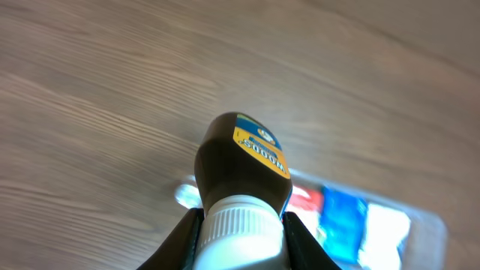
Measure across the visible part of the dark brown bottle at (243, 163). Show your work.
Actual size: about 4.5 cm
Opposite edges: (195, 162), (286, 165)
Apparent size = sqrt((286 - 195)^2 + (165 - 162)^2) = 91 px
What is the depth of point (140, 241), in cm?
41.8
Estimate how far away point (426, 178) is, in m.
0.514
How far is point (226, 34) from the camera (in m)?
0.486
